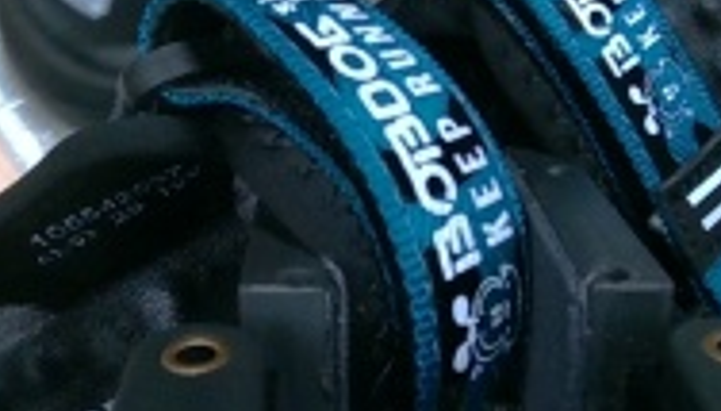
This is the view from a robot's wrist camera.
distance camera pixel (x=370, y=301)
I need it in centimetres. Round it.
Roughly 8 cm.
Give the depth of pixel (x=488, y=240) relative to the camera. I need it in centimetres. Round it.
Roughly 8 cm.
Verify: pixel (x=684, y=359) has smaller depth from the camera than pixel (x=59, y=59). (yes/no)
Yes.
depth from camera for pixel (x=554, y=186)
I need it in centimetres. Round it.
Roughly 9 cm.
What is the depth value of pixel (x=481, y=332) (centimetres)? Round it.
Roughly 8 cm.
what is distance of pixel (x=554, y=366) to the camera
I need it in centimetres. Round it.
Roughly 8 cm.
what is distance between pixel (x=481, y=332) and pixel (x=554, y=186)
I need it in centimetres. Round it.
Roughly 2 cm.
